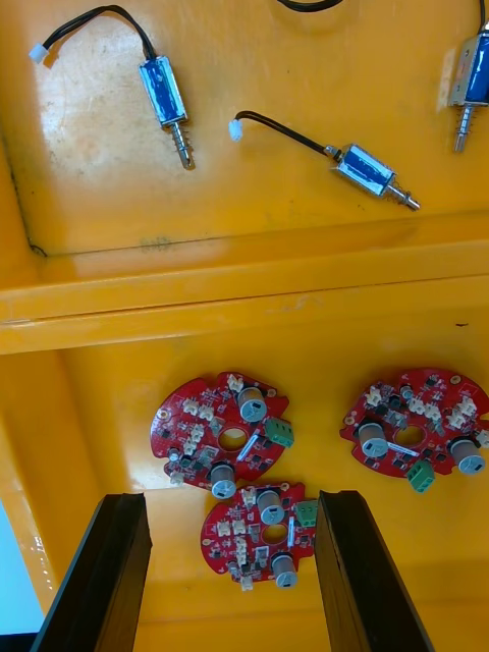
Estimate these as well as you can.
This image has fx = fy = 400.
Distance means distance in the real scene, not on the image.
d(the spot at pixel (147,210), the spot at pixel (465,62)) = 18.1 centimetres.
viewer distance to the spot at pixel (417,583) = 31.6 centimetres.
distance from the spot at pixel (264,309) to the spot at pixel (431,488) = 21.1 centimetres.
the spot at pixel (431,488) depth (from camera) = 28.6 centimetres.
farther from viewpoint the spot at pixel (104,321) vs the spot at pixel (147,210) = The spot at pixel (147,210).
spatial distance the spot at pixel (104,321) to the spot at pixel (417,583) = 32.3 centimetres.
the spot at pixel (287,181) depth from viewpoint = 22.3 centimetres.
